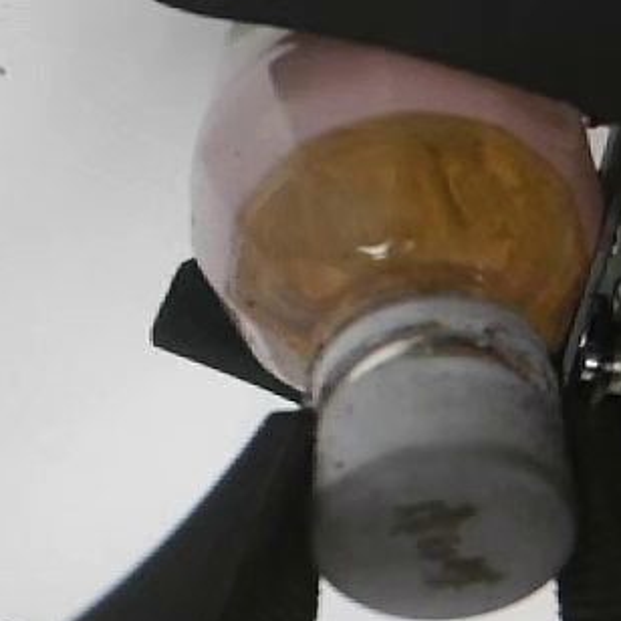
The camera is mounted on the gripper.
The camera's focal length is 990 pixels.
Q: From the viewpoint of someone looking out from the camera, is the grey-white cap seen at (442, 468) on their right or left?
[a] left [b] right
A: b
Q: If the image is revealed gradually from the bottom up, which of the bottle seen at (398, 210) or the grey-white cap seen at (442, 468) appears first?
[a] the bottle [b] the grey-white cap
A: b
